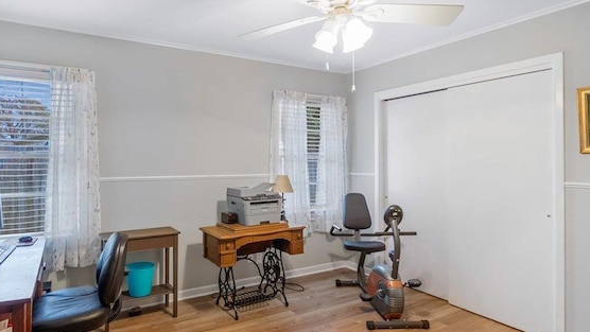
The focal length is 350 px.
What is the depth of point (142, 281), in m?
3.12
